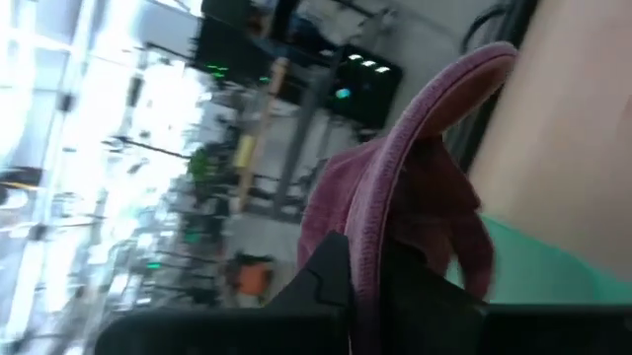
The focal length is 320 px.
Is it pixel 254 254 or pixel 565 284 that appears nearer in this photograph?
pixel 565 284

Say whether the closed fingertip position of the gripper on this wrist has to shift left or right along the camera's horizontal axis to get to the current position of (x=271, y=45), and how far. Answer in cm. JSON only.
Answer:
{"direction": "left", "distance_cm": 35.6}

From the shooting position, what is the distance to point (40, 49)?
2.67m

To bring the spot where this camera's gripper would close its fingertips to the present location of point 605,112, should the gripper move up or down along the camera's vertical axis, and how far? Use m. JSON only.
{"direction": "up", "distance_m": 0.069}

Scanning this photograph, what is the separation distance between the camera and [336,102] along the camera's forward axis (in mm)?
2296

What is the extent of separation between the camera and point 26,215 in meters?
3.07

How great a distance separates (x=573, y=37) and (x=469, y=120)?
4.10 inches

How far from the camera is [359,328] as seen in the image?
0.233 feet

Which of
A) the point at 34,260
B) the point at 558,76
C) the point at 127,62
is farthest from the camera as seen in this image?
the point at 34,260

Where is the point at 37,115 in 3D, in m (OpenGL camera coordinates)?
(-2.529, 0.585, -2.842)

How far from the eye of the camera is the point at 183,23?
9.159ft

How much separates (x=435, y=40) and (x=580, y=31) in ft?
6.66

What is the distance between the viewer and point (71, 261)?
3.44m

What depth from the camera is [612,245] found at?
205 millimetres

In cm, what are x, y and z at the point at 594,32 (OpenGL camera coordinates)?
(22.3, 12.1, -25.6)

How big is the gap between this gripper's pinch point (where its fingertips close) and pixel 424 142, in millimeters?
43

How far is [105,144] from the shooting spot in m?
3.10

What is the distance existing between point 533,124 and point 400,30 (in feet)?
8.57

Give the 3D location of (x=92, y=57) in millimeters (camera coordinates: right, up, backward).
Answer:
(-2009, 1095, -2809)

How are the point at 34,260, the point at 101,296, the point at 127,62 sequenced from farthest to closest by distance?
the point at 101,296 → the point at 34,260 → the point at 127,62

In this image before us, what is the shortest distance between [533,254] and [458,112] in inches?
8.17

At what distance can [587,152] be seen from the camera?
23.5 centimetres

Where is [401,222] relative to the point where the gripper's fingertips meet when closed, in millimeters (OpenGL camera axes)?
(19, 4, -3)

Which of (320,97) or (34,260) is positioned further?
(34,260)

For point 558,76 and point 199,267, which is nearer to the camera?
point 558,76

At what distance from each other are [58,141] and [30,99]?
41.6 cm

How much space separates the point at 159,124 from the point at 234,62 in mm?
1190
